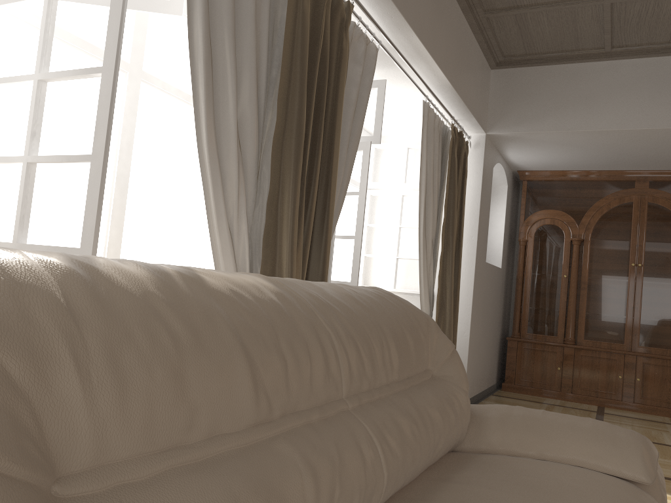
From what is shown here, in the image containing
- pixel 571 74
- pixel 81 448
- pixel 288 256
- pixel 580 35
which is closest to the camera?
pixel 81 448

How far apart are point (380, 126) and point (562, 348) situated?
3.39 m

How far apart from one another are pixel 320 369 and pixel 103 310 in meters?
0.46

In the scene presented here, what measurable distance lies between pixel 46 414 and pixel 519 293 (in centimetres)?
588

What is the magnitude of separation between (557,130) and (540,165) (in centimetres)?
119

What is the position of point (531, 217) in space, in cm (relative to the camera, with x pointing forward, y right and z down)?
(606, 204, -36)

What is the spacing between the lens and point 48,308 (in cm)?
62

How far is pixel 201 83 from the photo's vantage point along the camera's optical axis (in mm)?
1874

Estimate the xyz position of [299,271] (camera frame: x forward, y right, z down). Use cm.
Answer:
(227, -14, 8)

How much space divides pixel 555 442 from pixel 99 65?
236cm

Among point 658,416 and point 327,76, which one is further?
point 658,416

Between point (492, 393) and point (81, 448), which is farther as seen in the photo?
point (492, 393)

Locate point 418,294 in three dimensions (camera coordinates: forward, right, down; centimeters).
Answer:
(493, 70, 36)

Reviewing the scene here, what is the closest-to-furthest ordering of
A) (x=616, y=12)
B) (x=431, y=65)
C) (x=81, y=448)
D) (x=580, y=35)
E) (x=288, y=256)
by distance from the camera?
(x=81, y=448)
(x=288, y=256)
(x=431, y=65)
(x=616, y=12)
(x=580, y=35)

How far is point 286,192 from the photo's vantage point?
2182 millimetres

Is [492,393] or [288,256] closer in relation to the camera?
[288,256]

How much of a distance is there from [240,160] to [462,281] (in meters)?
3.19

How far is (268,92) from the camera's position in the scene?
226 cm

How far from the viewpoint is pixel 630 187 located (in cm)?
569

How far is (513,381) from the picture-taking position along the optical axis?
5.93m

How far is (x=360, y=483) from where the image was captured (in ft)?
3.20

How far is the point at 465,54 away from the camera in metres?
4.14

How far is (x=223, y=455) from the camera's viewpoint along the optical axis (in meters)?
0.76
